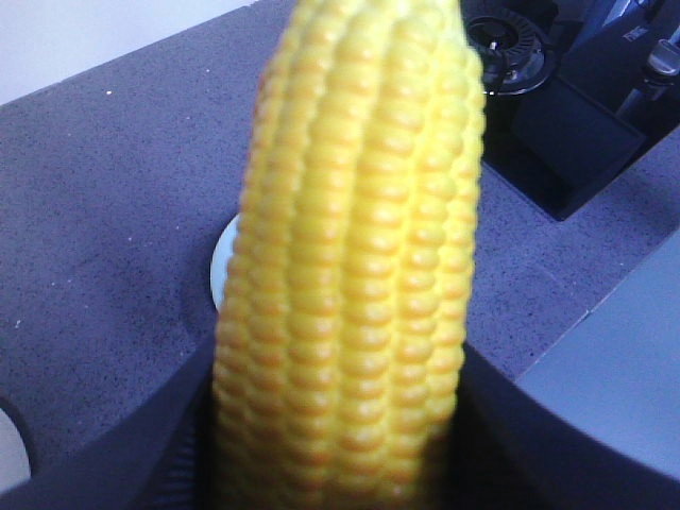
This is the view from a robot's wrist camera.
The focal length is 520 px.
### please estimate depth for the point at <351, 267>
8 cm

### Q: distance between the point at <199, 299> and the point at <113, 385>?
10 cm

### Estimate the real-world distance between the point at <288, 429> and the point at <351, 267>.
3 cm

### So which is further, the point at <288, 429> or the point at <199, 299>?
the point at <199, 299>

